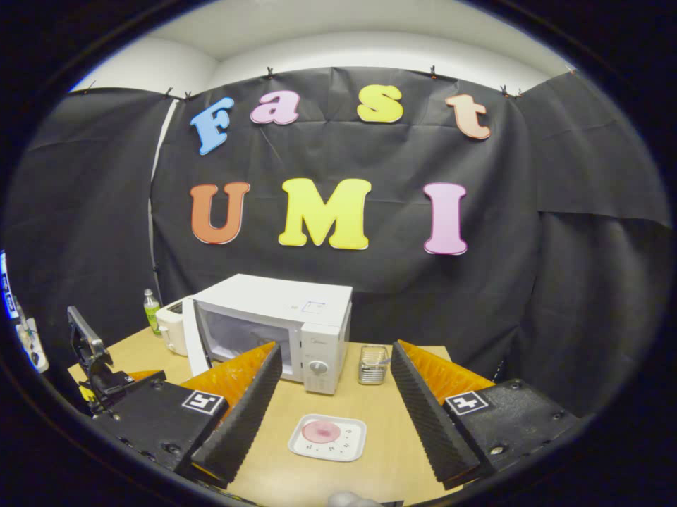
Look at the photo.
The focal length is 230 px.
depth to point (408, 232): 84.1cm.
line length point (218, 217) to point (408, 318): 98.9cm.
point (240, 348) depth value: 61.2cm.
